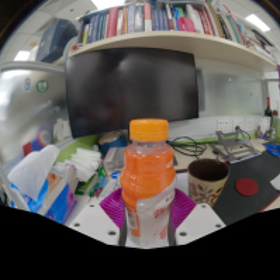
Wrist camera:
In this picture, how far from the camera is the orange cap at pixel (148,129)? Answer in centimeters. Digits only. 9.0
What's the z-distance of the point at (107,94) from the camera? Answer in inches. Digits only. 16.1
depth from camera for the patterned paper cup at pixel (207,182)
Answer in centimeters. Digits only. 17.3
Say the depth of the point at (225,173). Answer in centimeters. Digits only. 19.5
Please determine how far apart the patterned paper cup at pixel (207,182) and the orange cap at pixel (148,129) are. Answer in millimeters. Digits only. 156
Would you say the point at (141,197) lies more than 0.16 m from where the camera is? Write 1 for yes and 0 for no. 0
